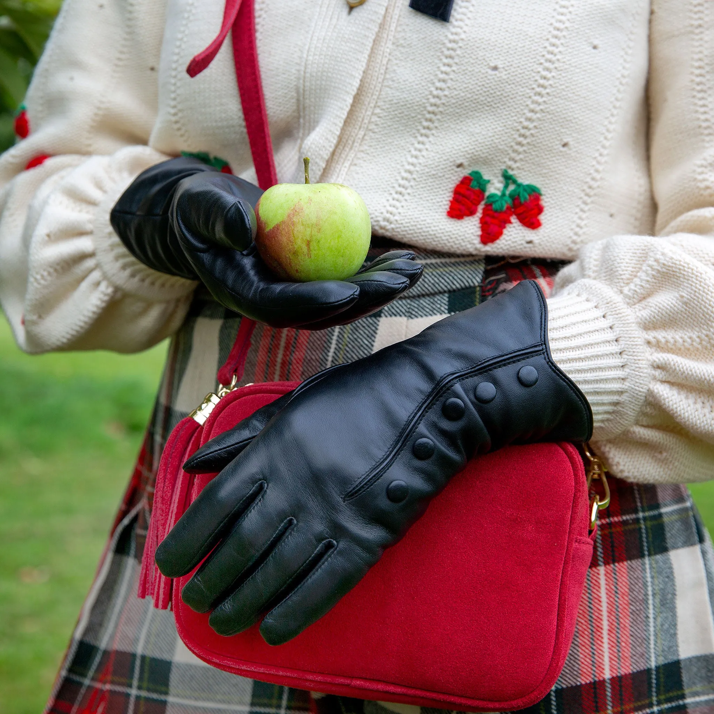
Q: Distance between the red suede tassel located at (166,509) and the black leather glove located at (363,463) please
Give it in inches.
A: About 5.4 in.
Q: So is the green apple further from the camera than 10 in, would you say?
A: Yes.
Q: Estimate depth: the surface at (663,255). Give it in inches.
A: About 23.4 in.
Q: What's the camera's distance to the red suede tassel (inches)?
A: About 24.0 in.
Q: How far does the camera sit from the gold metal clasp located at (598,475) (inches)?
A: About 24.4 in.
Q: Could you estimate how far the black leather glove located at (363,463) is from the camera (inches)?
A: About 21.5 in.
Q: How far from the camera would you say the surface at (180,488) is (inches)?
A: About 23.7 in.
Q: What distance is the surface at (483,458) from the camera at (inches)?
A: About 22.8 in.
